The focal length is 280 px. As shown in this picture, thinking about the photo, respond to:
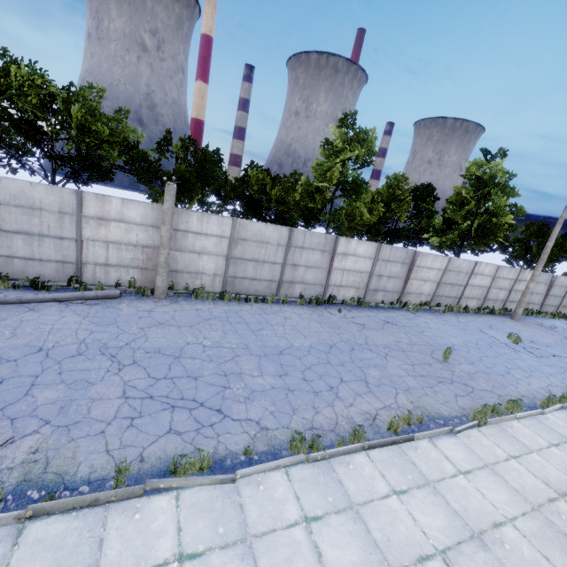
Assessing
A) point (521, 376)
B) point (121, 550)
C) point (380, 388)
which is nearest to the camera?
point (121, 550)

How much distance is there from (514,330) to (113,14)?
85.6m

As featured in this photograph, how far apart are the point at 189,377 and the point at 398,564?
5639 millimetres

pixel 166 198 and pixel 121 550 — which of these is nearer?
pixel 121 550

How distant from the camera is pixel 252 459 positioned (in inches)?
222

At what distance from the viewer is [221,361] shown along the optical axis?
859 cm

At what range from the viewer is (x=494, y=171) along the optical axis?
68.8 feet

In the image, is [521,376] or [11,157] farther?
[11,157]

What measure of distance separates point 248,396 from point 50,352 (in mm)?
5285

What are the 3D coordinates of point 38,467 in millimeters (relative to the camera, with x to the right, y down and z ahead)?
(-4030, 3024, 4664)

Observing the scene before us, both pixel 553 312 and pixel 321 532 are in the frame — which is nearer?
pixel 321 532

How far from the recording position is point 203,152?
50.7ft

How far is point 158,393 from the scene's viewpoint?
6.77 metres

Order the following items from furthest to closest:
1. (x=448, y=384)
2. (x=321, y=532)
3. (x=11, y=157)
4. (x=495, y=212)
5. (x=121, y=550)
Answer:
(x=495, y=212)
(x=11, y=157)
(x=448, y=384)
(x=321, y=532)
(x=121, y=550)

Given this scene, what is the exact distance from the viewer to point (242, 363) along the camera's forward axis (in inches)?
342

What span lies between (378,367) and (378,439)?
3670 millimetres

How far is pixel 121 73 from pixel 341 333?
249 feet

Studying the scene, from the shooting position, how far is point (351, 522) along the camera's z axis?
4871 mm

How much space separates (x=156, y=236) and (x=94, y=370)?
651 cm

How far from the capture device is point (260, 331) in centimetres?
1097

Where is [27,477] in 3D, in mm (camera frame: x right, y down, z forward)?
(-4039, 3073, 4480)

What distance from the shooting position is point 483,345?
48.7 ft

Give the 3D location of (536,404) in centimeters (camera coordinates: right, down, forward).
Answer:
(899, 430, 1008)
